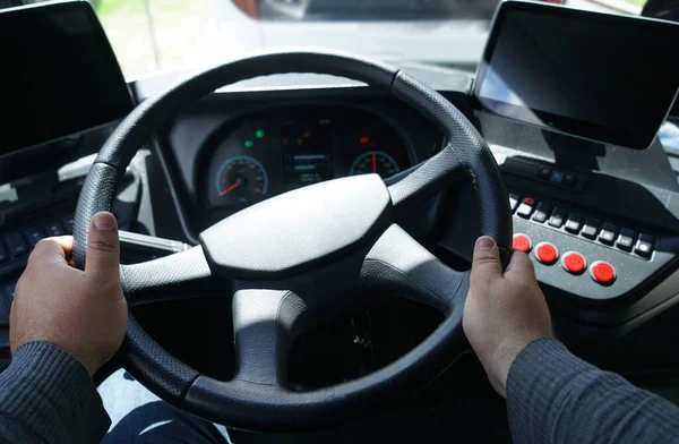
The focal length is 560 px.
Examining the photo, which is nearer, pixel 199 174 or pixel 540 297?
pixel 540 297

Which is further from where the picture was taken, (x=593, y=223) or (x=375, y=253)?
(x=593, y=223)

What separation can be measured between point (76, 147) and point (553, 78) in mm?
980

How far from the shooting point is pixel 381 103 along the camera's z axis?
1.13 metres

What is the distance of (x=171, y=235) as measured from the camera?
1.13m

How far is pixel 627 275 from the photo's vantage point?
0.99m

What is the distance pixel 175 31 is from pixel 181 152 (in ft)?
2.06

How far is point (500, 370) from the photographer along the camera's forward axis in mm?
667

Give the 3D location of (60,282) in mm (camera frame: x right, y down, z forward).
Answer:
(-329, 71, 658)

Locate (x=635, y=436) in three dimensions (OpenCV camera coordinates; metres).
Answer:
(0.28, 0.21, 0.53)

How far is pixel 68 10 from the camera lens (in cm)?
96

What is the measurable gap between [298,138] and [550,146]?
53 centimetres

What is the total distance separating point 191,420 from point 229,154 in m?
0.53

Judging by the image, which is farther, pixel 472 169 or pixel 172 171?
pixel 172 171

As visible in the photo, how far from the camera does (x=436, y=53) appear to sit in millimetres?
1763

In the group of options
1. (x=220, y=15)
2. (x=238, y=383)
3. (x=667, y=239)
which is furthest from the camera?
(x=220, y=15)

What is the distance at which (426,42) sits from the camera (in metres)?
1.98

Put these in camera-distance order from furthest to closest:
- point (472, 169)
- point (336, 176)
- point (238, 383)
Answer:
point (336, 176) > point (472, 169) > point (238, 383)

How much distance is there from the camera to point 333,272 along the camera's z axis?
86 centimetres

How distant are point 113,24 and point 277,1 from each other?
1.11 metres

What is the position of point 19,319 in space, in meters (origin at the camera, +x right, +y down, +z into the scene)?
(-0.38, 0.12, 0.66)

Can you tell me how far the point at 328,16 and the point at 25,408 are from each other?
1.97 meters

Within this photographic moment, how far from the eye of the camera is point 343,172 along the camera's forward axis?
119 cm
